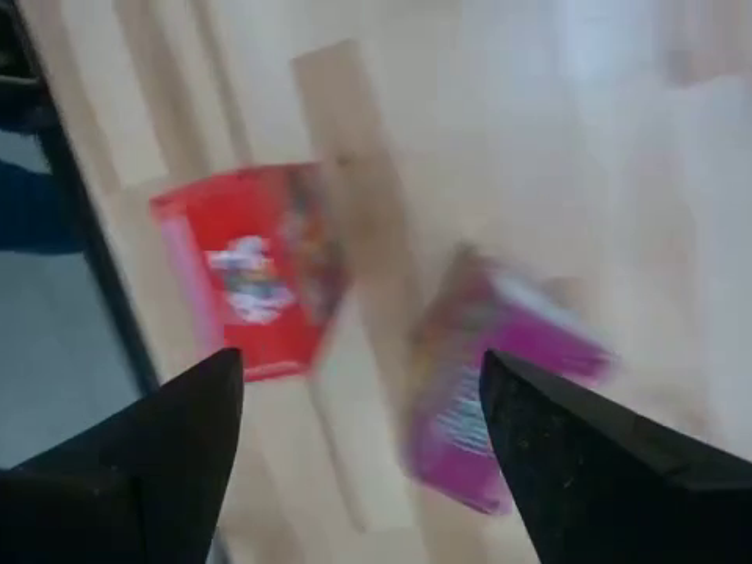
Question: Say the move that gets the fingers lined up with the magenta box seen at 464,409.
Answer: Right 4.0 centimetres and down 4.7 centimetres

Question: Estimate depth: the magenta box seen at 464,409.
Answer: 17.7 centimetres

